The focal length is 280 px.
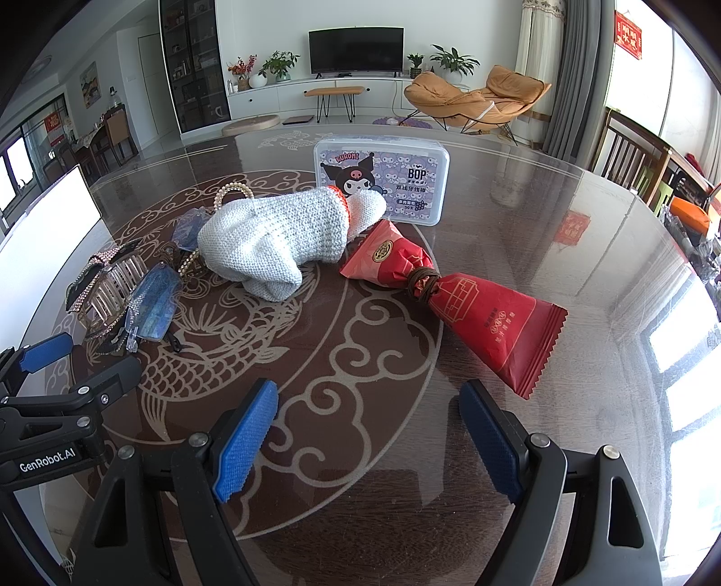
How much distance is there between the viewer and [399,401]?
0.392 feet

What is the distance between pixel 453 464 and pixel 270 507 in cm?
8.0

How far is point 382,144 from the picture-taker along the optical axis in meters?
0.157

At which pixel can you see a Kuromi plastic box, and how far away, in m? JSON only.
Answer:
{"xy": [383, 180], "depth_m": 0.172}

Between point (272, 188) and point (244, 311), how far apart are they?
0.151 m

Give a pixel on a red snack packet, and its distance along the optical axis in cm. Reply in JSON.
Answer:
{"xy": [473, 302], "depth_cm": 11.3}

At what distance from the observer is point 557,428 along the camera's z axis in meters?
0.105

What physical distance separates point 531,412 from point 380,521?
87 millimetres

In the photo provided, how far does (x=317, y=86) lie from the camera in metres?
1.945

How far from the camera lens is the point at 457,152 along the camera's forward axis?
0.305 metres

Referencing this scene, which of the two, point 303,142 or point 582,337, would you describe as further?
point 303,142

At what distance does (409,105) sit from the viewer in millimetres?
1987

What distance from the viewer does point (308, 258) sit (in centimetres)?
15.5

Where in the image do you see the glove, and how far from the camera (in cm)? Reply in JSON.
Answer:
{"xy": [275, 239], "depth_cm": 13.3}

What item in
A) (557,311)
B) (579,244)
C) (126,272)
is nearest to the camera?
(557,311)

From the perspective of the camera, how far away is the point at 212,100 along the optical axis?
81.26 inches

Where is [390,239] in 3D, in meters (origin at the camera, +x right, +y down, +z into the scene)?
(0.014, -0.038, 0.148)

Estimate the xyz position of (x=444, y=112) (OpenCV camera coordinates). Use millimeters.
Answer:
(447, -1097, 1222)

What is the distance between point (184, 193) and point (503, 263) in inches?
13.42

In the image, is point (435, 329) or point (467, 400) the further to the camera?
point (435, 329)
